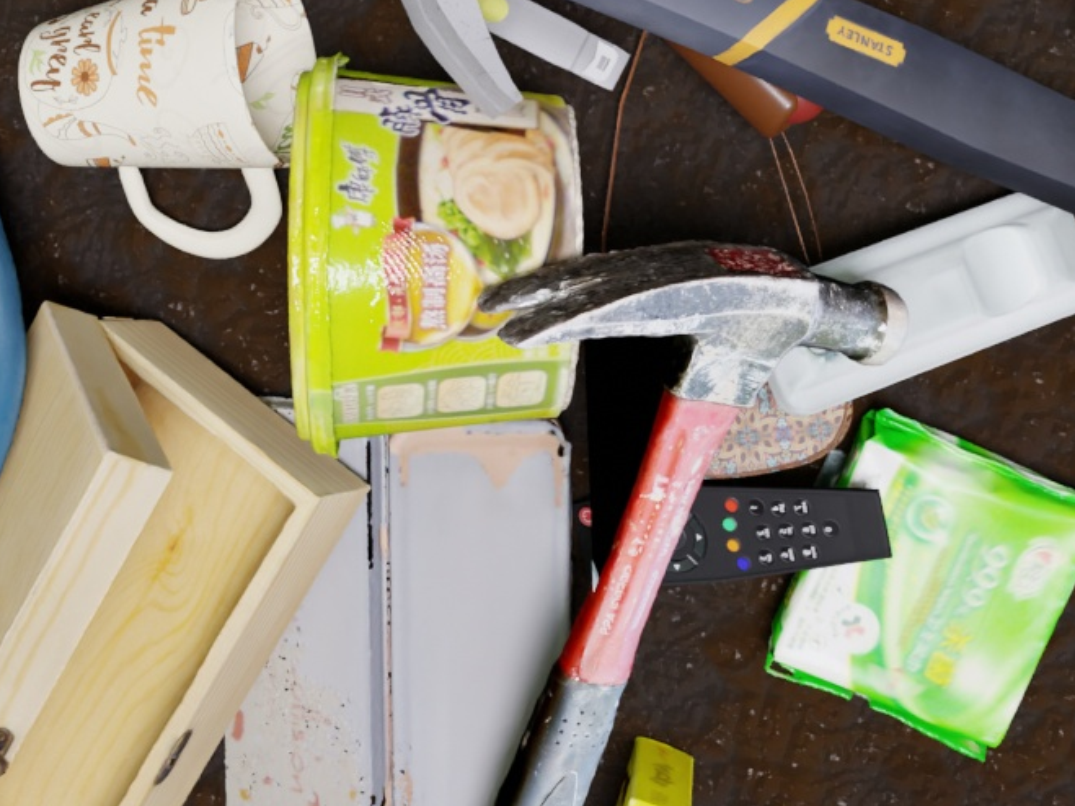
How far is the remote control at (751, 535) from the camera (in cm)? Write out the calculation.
Edges: (574, 537), (881, 503)
Physical size across the view ≈ 12.0 cm
Apparent size = √((881 - 574)² + (537 - 503)²) = 309 px
Focal length ≈ 1500 px
Distance = focal length · physical size / apparent size = 1500 · 12.0 / 309 = 58.3 cm
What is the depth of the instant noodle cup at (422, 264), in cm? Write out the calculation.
Edges: (333, 57), (333, 456)
Physical size across the view ≈ 14.5 cm
Apparent size = 456 - 57 = 399 px
Distance = focal length · physical size / apparent size = 1500 · 14.5 / 399 = 54.5 cm
